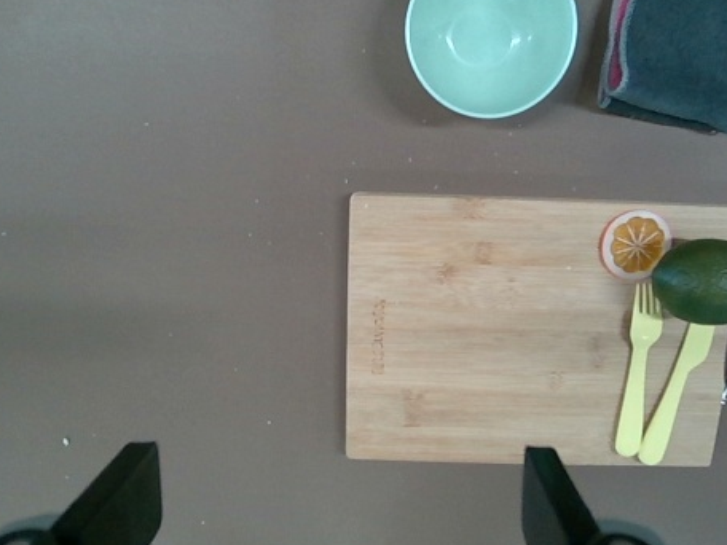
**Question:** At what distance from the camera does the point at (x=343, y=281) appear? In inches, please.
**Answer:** I'd estimate 20.8 in.

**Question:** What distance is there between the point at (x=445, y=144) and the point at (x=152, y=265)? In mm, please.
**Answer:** I get 268 mm.

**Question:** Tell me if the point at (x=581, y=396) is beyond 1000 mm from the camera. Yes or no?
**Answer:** No.

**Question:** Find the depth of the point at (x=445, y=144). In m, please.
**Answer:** It's about 0.493 m away.

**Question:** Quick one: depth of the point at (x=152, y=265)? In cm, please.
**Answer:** I'd estimate 53.3 cm.

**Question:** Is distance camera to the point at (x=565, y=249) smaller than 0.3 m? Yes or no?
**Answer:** No.

